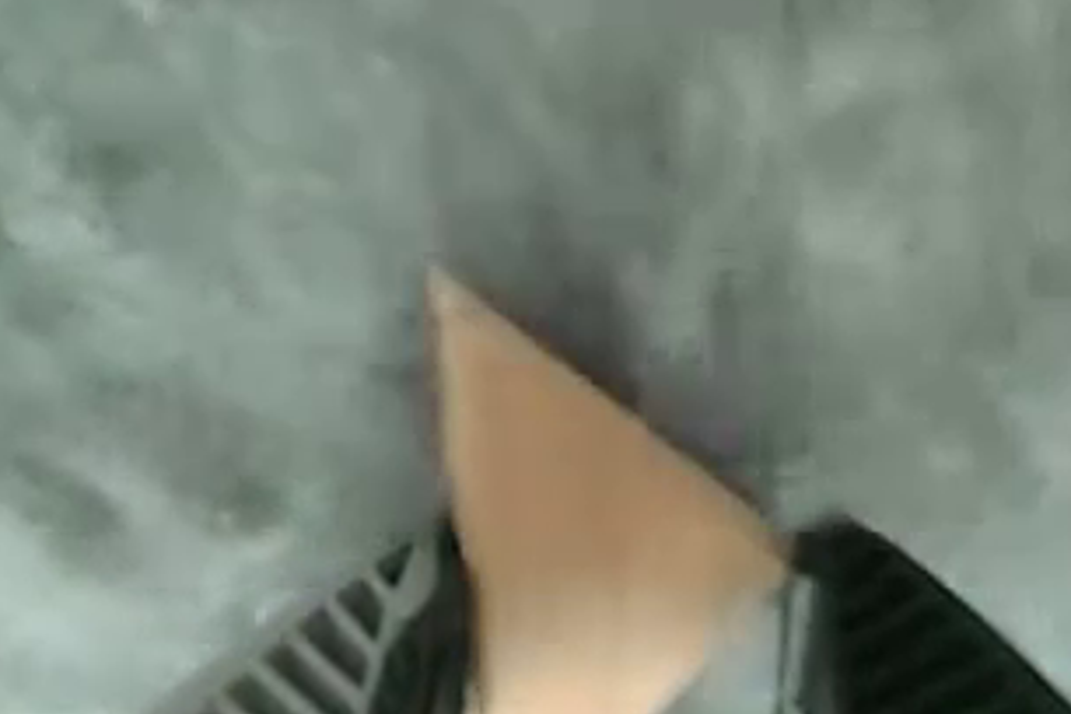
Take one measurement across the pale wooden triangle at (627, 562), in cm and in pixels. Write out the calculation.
Physical span: about 2.4 cm
Opposite edges: (471, 575), (785, 549)
Apparent span = sqrt((785 - 471)^2 + (575 - 549)^2) = 315 px
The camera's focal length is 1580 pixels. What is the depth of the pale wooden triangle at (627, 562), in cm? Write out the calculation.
Distance from the camera = focal length * physical span / apparent span = 1580 * 2.4 / 315 = 12.0 cm
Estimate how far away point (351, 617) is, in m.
0.111
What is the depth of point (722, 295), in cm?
11.4
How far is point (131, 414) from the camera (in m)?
0.117
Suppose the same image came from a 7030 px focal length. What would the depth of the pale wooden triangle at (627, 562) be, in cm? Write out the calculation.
Distance from the camera = focal length * physical span / apparent span = 7030 * 2.4 / 315 = 53.6 cm
